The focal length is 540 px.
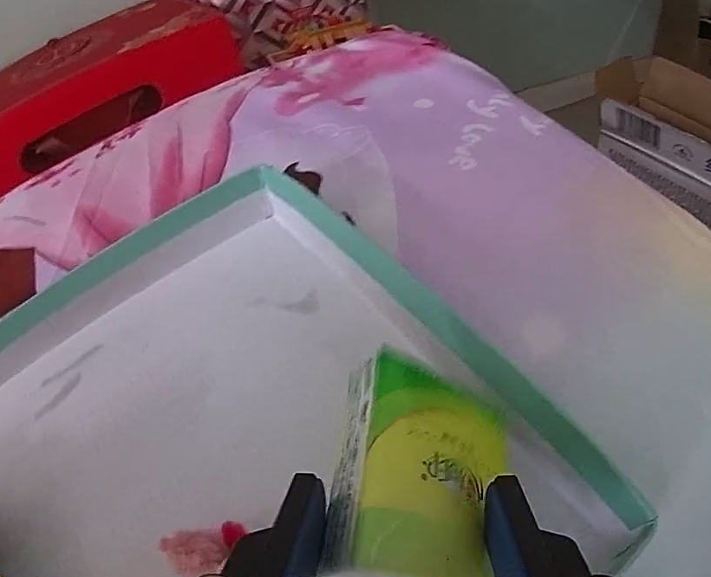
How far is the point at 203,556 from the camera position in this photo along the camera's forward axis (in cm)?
13.6

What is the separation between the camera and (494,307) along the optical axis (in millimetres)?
218

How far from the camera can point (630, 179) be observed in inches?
10.98

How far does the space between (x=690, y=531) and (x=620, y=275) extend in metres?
0.123

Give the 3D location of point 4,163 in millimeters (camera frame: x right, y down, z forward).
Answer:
(-336, -129, 423)

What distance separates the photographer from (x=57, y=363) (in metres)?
0.229

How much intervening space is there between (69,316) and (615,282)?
0.850ft

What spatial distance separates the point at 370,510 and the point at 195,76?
49.8 cm

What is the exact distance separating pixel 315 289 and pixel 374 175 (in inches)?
3.47

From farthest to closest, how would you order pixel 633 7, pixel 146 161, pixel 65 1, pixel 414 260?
pixel 633 7, pixel 65 1, pixel 146 161, pixel 414 260

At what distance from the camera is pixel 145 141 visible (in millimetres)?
368

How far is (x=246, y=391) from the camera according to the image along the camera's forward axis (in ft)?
0.671

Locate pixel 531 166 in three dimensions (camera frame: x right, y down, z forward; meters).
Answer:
(0.099, -0.071, 0.287)

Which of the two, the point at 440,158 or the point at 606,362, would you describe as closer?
the point at 606,362

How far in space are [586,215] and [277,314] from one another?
162mm

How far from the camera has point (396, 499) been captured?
0.108 meters

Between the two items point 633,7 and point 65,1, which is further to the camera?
point 633,7

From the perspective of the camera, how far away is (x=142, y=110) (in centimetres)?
48.1

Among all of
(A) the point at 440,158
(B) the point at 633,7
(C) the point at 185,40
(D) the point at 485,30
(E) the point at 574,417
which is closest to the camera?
(E) the point at 574,417

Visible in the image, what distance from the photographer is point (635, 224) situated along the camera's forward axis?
250 mm

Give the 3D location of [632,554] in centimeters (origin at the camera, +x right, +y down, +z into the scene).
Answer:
(7.4, 7.0, 11.5)

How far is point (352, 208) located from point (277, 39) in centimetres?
41.6

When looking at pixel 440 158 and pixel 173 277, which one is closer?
pixel 173 277
